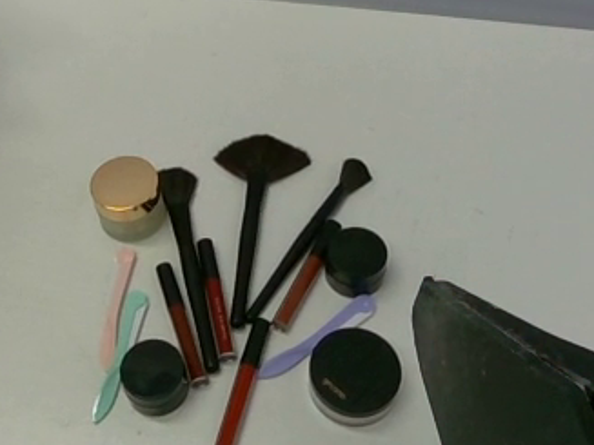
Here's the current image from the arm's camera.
> Which object has less sideways clearance from the picture's right border, the gold-lidded jar or the makeup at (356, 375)?
the makeup
> After a horizontal mirror of the image, is the gold-lidded jar found to the right or left of the makeup?
right
